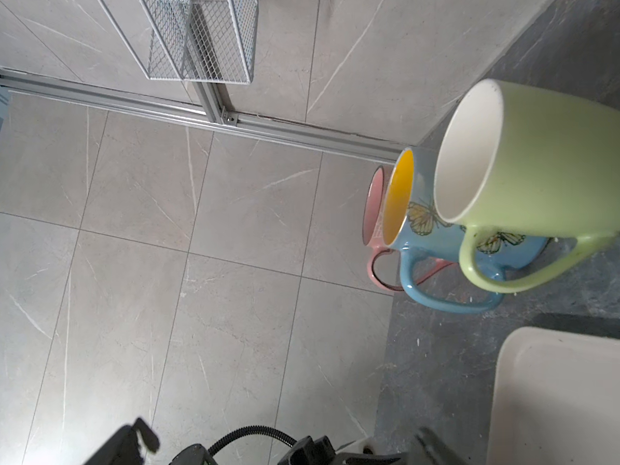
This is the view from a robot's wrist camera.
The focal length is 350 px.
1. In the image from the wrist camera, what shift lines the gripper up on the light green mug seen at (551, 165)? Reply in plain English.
You'd go 14.9 cm to the right and 3.8 cm up.
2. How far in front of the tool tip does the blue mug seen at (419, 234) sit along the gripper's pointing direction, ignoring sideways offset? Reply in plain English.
Roughly 19.6 cm.
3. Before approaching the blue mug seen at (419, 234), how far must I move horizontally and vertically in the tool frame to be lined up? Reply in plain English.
The in-plane displacement from the gripper axis to the blue mug seen at (419, 234) amounts to 12.2 cm to the right and 3.6 cm down.
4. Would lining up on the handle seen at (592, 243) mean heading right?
yes
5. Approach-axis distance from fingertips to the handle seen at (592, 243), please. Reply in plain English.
12.5 cm ahead.
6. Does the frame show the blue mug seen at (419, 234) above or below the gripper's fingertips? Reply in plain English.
In the frame, the blue mug seen at (419, 234) is above the gripper's fingertips.
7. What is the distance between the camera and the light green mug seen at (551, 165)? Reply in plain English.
Maybe 18.5 cm.
